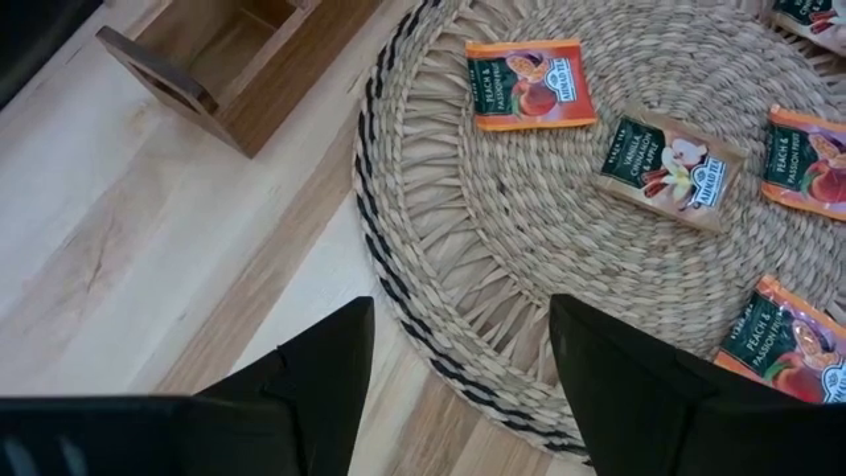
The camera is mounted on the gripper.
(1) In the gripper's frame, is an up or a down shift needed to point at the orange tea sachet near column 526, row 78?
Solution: up
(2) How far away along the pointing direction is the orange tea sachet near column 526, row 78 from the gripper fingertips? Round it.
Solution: 0.19 m
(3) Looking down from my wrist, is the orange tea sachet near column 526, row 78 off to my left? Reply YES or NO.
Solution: NO
